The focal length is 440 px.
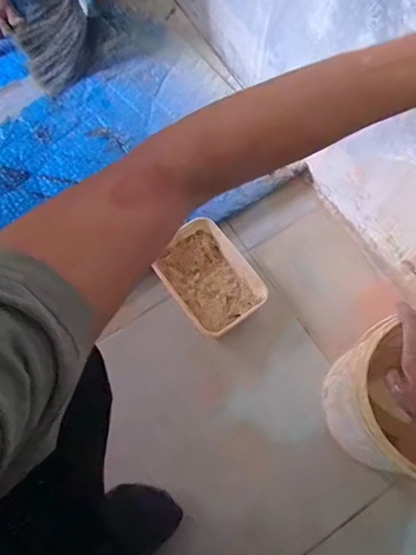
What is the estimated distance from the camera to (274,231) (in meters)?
0.744

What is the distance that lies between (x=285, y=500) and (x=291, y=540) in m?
0.048

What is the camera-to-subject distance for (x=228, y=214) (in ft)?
2.422

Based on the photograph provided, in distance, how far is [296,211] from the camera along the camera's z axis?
0.756 metres

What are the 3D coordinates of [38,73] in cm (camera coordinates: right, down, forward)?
(-32.1, -38.7, 83.0)

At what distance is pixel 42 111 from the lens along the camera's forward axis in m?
0.799

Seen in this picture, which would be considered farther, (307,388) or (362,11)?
(307,388)

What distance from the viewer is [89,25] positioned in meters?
0.807

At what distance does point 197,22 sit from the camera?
33.22 inches

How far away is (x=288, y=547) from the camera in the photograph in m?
0.577

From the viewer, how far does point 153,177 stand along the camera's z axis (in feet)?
0.881

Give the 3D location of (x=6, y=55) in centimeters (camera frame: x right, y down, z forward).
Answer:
(-38.1, -42.1, 83.1)

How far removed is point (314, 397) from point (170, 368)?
0.718 feet

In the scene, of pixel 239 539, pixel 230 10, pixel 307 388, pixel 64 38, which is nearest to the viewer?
pixel 239 539

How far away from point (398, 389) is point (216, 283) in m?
0.323

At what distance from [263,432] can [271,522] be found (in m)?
0.116

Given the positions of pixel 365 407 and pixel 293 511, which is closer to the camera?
pixel 365 407

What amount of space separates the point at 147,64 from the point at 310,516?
0.799 m

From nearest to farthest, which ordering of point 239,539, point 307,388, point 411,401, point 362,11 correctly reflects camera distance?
point 411,401, point 362,11, point 239,539, point 307,388

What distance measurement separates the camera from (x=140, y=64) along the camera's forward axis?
0.818 m

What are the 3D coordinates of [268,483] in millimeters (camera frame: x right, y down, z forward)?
(85, 289, 614)

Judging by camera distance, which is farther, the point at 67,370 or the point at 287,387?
the point at 287,387

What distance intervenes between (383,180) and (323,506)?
0.456m
